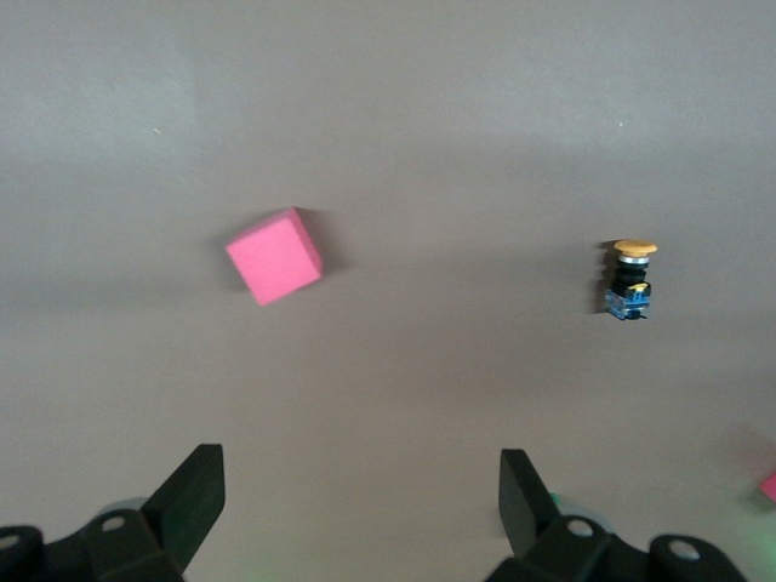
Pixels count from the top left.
Would you say the pink cube at (275, 257) is less than 8 inches from the gripper's fingertips?
Answer: no
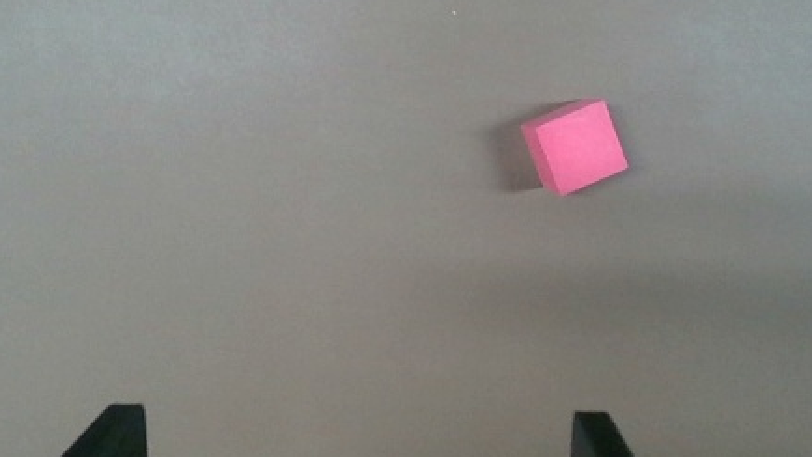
Would you say the pink cube is less than 30 inches from the gripper's fingertips?
Answer: yes
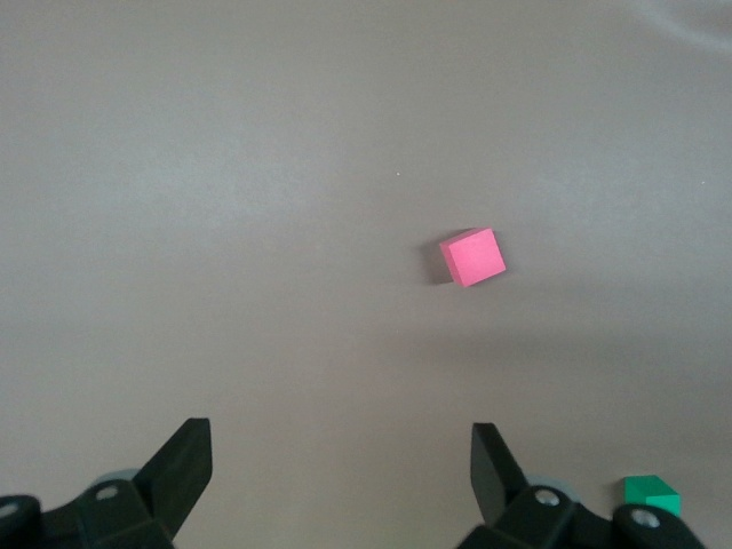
Would you say the pink cube is less than 40 inches from the gripper's fingertips?
Answer: yes
